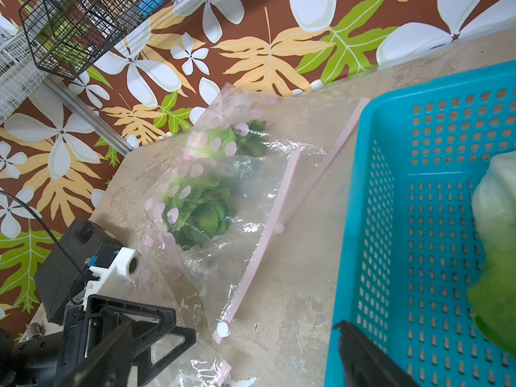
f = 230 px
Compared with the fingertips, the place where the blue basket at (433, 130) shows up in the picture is higher.
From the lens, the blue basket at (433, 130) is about 10.3 inches away.
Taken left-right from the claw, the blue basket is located 8.8 inches right.
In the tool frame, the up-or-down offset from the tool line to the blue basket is 1.6 inches up.
